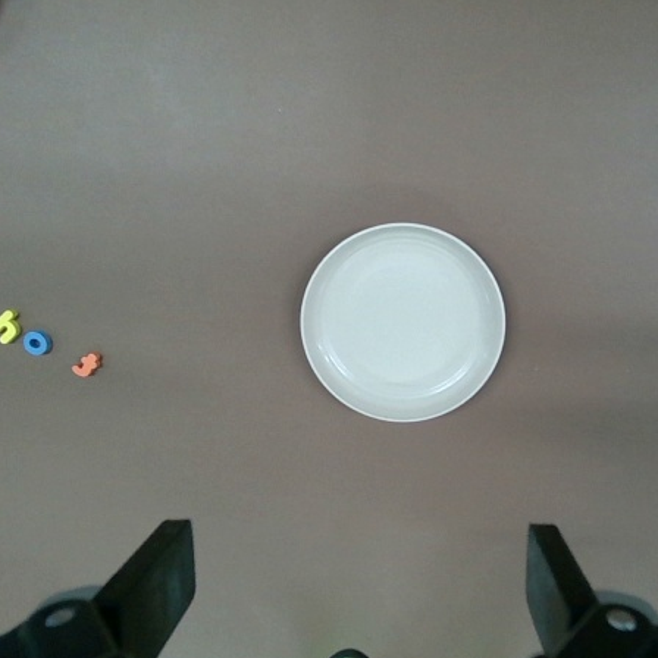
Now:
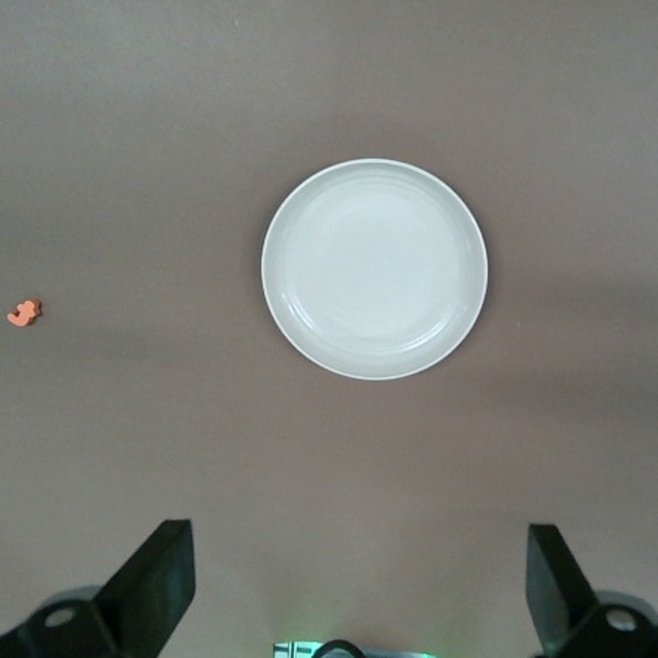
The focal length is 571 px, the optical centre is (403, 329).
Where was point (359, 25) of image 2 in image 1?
[386, 109]
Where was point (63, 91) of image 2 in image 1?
[130, 171]
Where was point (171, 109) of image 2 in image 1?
[222, 184]
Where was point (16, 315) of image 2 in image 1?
[80, 366]
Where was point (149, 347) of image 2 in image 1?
[197, 394]
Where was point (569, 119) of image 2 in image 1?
[574, 184]
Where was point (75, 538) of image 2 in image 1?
hidden
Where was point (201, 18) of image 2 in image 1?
[250, 107]
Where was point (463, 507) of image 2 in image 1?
[488, 543]
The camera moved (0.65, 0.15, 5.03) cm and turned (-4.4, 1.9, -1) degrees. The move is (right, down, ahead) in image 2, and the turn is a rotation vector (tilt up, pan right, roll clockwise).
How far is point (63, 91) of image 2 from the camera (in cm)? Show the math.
In image 1: (130, 171)
Lens distortion: small
With the camera's turn undone = (130, 171) rotated by (4.4, -1.9, 1) degrees = (102, 114)
Disparity in x = 102 − 63 = 39 px
Pixels from centre = 102 − 403 = -301 px
Depth = (focal length × move right − pixels from centre × move ahead) / disparity = (571 × 0.65 − (-301) × 5.03) / 39 = (371.15 − (-1514.03)) / 39 = 1885.18 / 39 = 48.3 cm
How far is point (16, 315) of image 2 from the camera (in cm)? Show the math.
In image 1: (80, 366)
Lens distortion: small
With the camera's turn undone = (80, 366) rotated by (4.4, -1.9, 1) degrees = (55, 316)
Disparity in x = 55 − 16 = 39 px
Pixels from centre = 55 − 403 = -348 px
Depth = (focal length × move right − pixels from centre × move ahead) / disparity = (571 × 0.65 − (-348) × 5.03) / 39 = (371.15 − (-1750.44)) / 39 = 2121.59 / 39 = 54.4 cm
